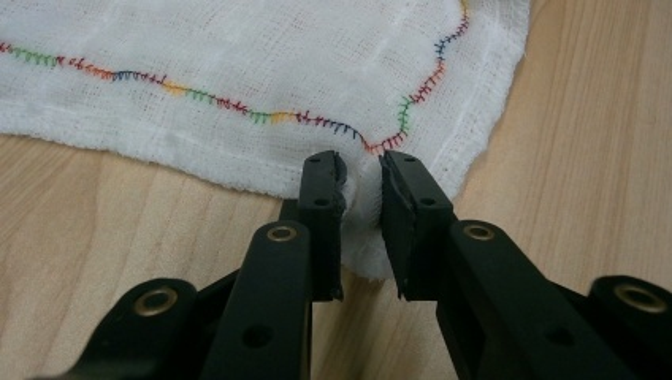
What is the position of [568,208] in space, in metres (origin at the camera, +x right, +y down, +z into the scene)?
(0.080, 0.006, 0.118)

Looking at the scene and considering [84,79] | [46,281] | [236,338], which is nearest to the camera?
[236,338]

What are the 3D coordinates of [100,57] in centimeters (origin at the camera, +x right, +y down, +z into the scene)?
(-8.8, -4.9, 12.7)

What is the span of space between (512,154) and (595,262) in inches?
1.72

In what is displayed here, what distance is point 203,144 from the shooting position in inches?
4.65

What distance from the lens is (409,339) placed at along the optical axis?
10.1 centimetres

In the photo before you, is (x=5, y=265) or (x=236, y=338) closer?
(x=236, y=338)

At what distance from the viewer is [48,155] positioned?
11.4cm

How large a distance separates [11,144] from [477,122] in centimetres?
16.2

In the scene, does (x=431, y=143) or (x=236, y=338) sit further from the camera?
(x=431, y=143)

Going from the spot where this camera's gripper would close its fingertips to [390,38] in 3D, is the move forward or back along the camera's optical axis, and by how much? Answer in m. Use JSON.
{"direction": "forward", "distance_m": 0.020}

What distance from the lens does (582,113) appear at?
0.431ft

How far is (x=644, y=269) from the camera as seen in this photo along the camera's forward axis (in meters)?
0.111

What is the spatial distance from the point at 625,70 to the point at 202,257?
0.583ft

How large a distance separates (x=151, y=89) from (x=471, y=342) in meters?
0.127

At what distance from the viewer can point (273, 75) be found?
12.2 centimetres

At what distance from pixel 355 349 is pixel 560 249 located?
74 millimetres

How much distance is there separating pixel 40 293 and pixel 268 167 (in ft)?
0.248

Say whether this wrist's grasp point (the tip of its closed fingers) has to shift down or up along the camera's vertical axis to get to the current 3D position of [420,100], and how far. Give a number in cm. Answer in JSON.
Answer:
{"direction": "up", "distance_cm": 2.7}

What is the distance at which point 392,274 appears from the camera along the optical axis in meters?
0.102

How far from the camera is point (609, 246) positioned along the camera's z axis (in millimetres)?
113

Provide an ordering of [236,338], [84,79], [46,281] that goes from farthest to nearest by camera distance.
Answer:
[84,79]
[46,281]
[236,338]

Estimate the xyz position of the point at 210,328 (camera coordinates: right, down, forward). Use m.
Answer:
(-0.023, 0.025, 0.063)

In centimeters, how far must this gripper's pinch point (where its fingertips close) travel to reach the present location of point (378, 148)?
1.2

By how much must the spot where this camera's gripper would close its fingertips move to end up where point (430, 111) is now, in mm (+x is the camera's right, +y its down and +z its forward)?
(28, -23, 12)

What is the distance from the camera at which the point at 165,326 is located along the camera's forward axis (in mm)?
53

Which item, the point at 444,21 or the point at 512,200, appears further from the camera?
the point at 444,21
